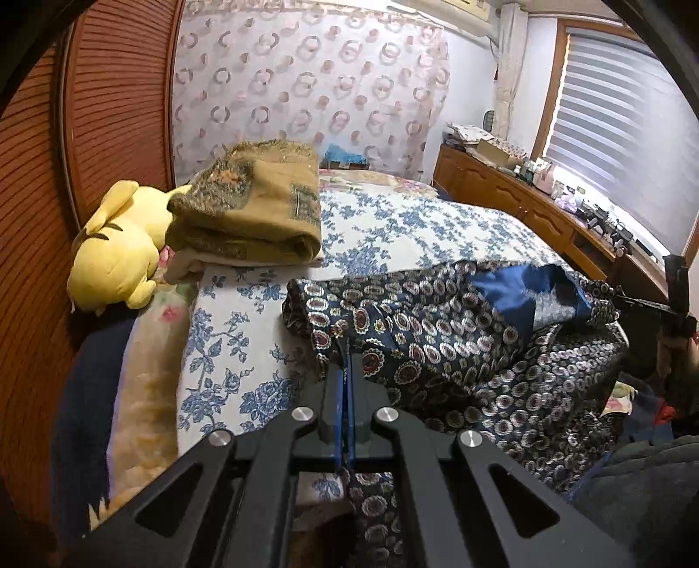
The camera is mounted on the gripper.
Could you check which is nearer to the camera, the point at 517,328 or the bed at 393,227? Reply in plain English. The point at 517,328 sits closer.
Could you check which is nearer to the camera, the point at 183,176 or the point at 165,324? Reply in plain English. The point at 165,324 sits closer.
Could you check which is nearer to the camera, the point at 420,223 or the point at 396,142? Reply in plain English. The point at 420,223 sits closer.
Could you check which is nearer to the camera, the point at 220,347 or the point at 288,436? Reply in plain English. The point at 288,436 sits closer.
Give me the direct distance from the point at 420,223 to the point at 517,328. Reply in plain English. About 29.0 centimetres, straight-line.
